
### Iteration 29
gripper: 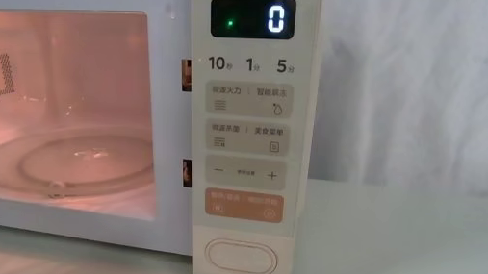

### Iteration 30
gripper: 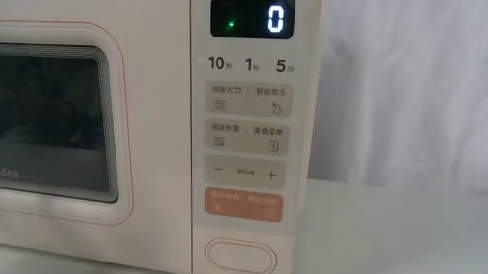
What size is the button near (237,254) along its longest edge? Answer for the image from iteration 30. 0.057 m
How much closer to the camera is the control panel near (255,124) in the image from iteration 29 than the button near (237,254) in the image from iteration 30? 0.042 m
